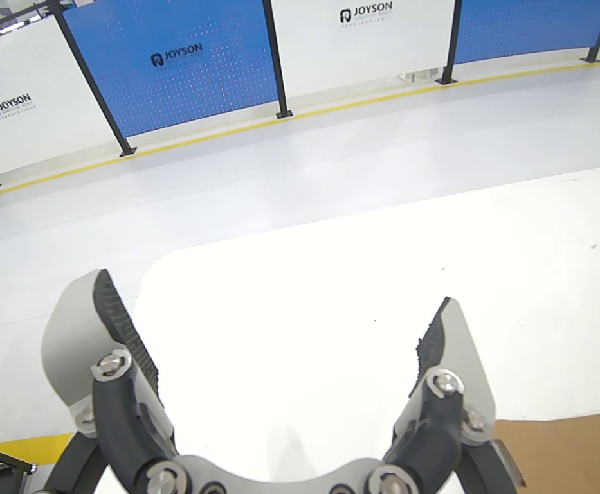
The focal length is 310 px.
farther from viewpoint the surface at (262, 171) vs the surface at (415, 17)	surface at (415, 17)
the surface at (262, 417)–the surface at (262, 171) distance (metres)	1.97
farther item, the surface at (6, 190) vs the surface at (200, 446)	surface at (6, 190)
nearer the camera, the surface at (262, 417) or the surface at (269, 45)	surface at (262, 417)
